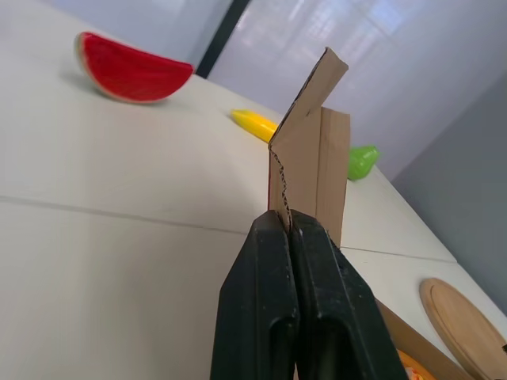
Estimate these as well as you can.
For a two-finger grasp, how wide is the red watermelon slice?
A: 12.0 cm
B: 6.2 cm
B
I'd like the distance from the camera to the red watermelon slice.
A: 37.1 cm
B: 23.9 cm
A
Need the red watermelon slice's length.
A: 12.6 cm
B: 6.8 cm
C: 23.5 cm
A
